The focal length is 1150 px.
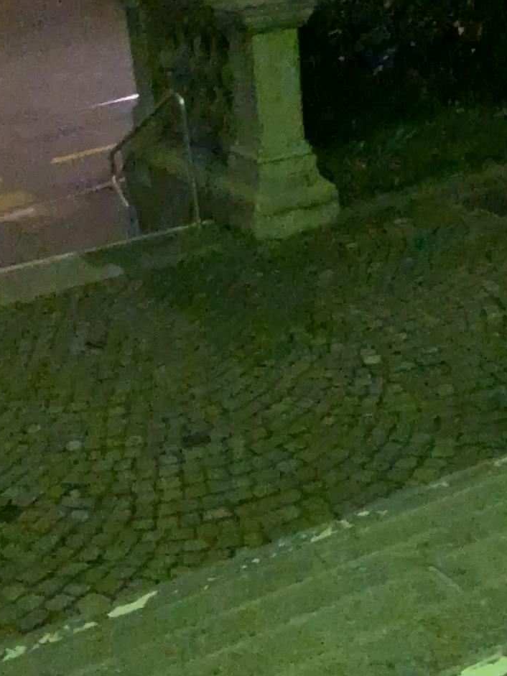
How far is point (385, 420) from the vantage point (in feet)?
15.8

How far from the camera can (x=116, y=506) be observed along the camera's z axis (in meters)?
4.44

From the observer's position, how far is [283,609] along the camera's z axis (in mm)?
3045

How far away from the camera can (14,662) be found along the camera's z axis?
3.29m

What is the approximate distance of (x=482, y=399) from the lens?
4841 mm

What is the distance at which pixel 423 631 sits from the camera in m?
2.52

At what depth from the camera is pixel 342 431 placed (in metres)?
4.79

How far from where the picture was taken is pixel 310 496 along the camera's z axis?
4328 mm
